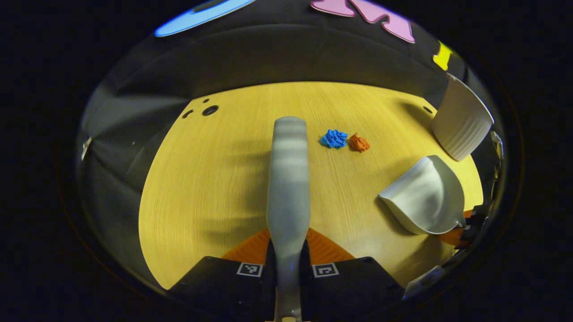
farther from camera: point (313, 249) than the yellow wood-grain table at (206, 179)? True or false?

False

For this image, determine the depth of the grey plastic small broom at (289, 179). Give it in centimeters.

11 cm

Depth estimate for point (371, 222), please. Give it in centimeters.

17 cm

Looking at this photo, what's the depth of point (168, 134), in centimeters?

31 cm

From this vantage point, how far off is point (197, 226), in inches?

7 in

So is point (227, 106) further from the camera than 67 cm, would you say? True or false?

False

